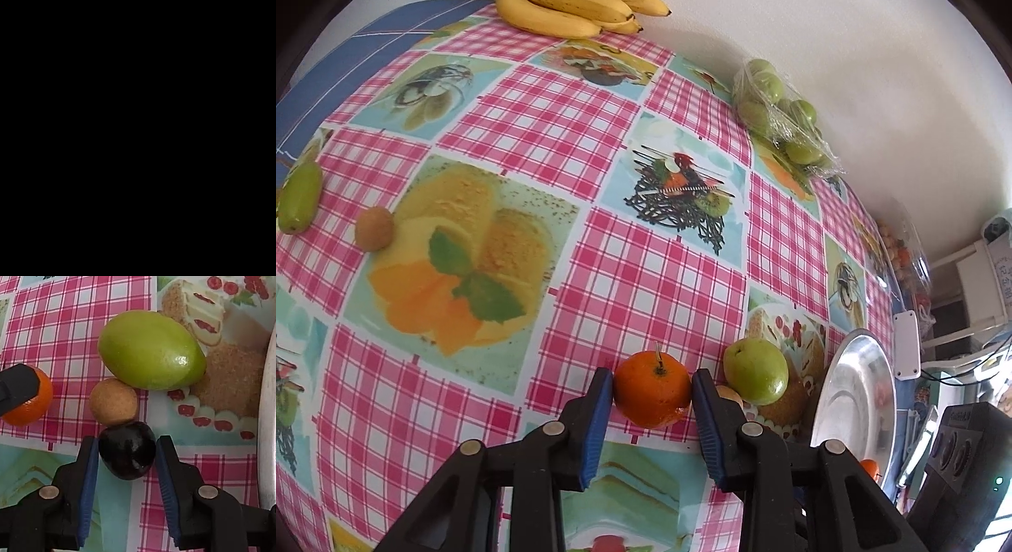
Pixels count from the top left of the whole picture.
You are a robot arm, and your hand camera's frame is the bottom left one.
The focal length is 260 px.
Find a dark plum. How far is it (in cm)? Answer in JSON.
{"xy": [127, 456], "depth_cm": 12.0}
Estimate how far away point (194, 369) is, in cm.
12.1
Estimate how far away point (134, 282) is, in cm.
17.0
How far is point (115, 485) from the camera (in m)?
0.139
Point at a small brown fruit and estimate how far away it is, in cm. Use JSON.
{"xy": [115, 400], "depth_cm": 13.3}
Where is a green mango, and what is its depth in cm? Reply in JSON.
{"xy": [153, 358], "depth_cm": 11.8}
